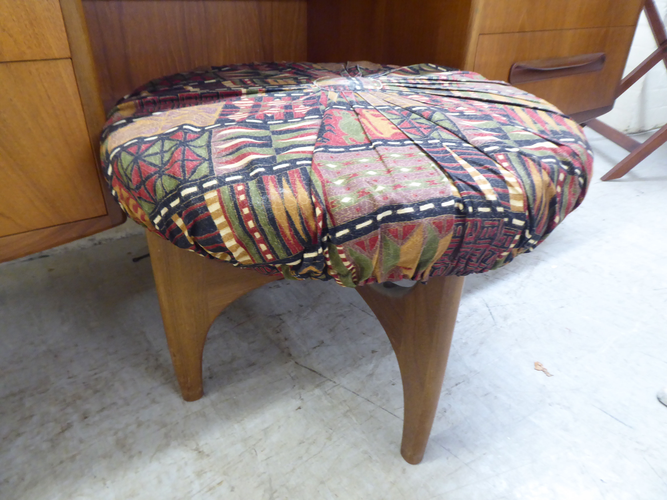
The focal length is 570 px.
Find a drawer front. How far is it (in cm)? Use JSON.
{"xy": [560, 47], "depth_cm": 102.5}
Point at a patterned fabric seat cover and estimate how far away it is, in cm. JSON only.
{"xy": [344, 169], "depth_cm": 56.2}
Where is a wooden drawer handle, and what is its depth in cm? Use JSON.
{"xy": [556, 67], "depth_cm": 102.7}
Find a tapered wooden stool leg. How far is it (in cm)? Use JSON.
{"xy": [419, 349], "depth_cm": 69.4}
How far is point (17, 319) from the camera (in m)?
1.001
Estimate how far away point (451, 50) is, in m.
0.933
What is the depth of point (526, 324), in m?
1.020
